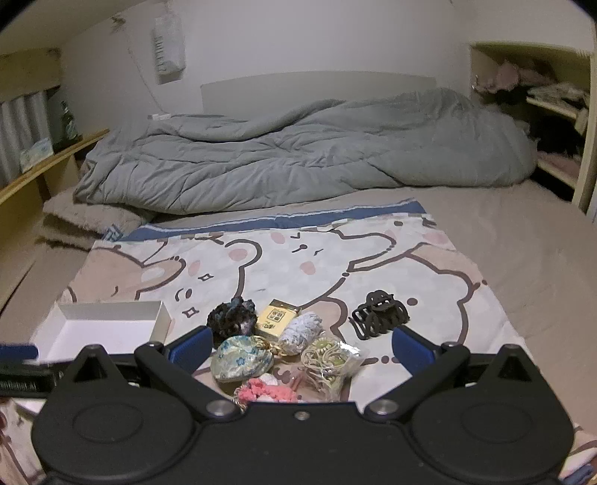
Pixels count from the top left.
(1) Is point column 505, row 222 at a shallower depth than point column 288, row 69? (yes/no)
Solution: yes
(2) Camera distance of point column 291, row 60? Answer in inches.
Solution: 40.8 in
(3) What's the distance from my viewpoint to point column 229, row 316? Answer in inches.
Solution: 16.2 in
